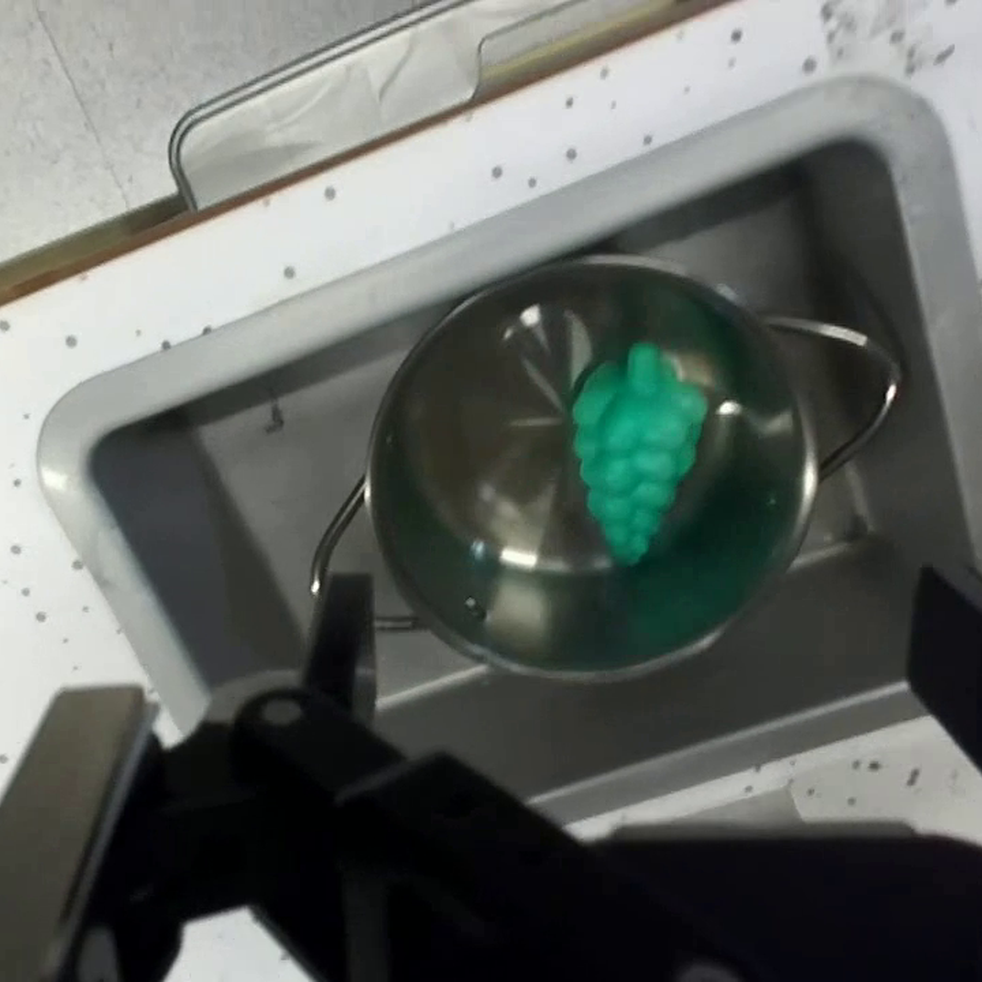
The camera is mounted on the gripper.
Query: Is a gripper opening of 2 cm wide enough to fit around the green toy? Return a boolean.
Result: false
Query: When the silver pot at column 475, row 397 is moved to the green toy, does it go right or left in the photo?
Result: right
